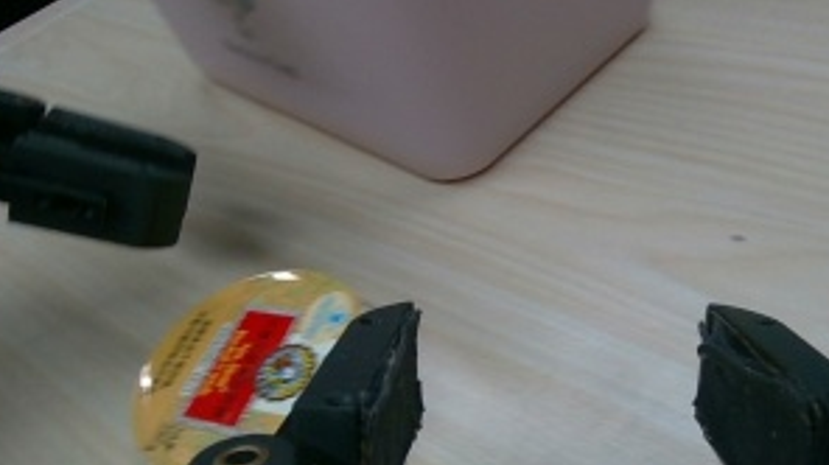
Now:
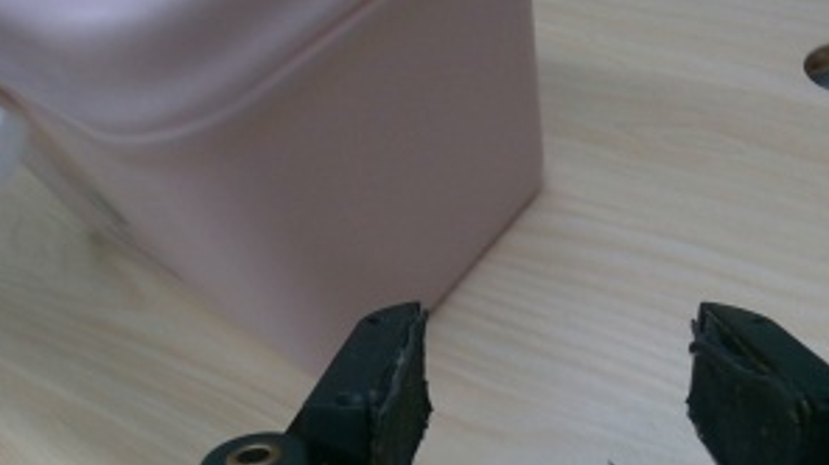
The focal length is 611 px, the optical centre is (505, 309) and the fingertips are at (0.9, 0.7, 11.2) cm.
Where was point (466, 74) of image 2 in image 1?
out of view
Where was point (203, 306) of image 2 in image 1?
[310, 131]
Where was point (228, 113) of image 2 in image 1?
out of view
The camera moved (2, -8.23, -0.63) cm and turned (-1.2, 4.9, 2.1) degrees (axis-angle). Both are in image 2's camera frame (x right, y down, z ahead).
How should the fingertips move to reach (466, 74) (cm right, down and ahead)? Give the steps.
Same point in image 1: out of view, so can't triangulate
Depth ≈ 20.7 cm
Right of the camera = (x - centre x) × depth / focal length = (466 - 505) × 20.7 / 611 = -1.3 cm
Down from the camera = (y - centre y) × depth / focal length = (74 - 309) × 20.7 / 611 = -8.0 cm
Offset = (right, down, depth) - fingertips = (-1.3, -8.0, 20.7) - (0.9, 0.7, 11.2) = (-2.2, -8.7, 9.5) cm
Would the fingertips close on that exact spot? no
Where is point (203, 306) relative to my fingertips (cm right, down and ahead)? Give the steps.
Same point in image 1: (310, 131)
Lens distortion: small
With the camera's turn undone = (310, 131) rotated by (1.2, -4.9, -2.1) degrees = (242, 120)
Disparity in y = 120 - 306 = -186 px
Pixels from centre = 120 - 309 = -189 px
Depth = (focal length × move down - pixels from centre × move ahead) / disparity = (611 × (-8.23) - (-189) × (-0.63)) / (-186) = (-5028.53 - 119.07) / (-186) = -5147.6 / (-186) = 27.7 cm
Right of the camera = (x - centre x) × depth / focal length = (203 - 505) × 27.7 / 611 = -13.7 cm
Down from the camera = (y - centre y) × depth / focal length = (306 - 309) × 27.7 / 611 = -0.1 cm
Offset = (right, down, depth) - fingertips = (-13.7, -0.1, 27.7) - (0.9, 0.7, 11.2) = (-14.6, -0.8, 16.5) cm
Would the fingertips close on that exact spot? no
